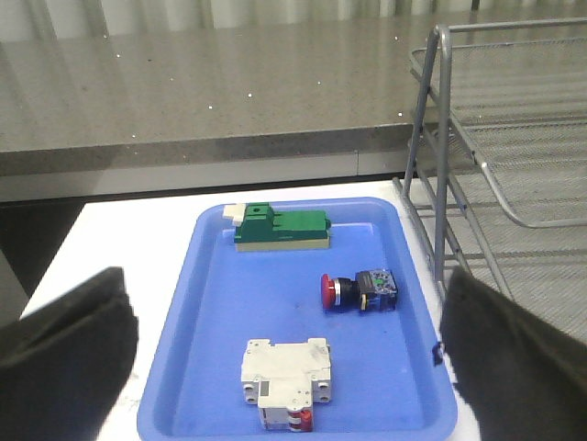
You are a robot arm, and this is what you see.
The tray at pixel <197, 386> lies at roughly forty-two centimetres from the camera.
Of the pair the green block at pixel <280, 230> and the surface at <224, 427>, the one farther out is the green block at pixel <280, 230>.
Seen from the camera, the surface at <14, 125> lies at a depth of seventy-two centimetres.
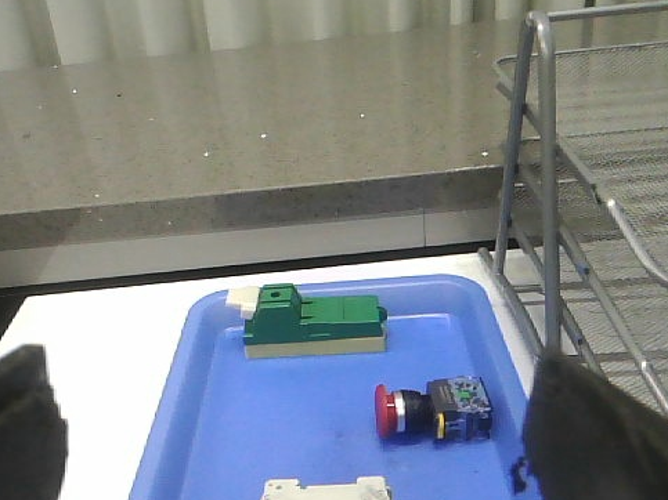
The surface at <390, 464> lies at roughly forty-six centimetres from the camera.
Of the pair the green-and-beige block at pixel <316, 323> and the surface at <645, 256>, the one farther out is the green-and-beige block at pixel <316, 323>.
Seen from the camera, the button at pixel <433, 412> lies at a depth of forty-seven centimetres.
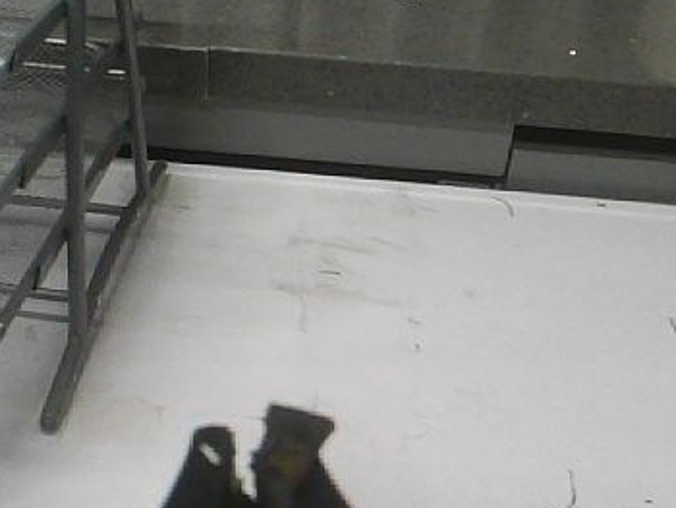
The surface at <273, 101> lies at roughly sixty-eight centimetres from the camera.
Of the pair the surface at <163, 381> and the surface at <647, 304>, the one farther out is the surface at <647, 304>.
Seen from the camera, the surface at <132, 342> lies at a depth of fifty-three centimetres.
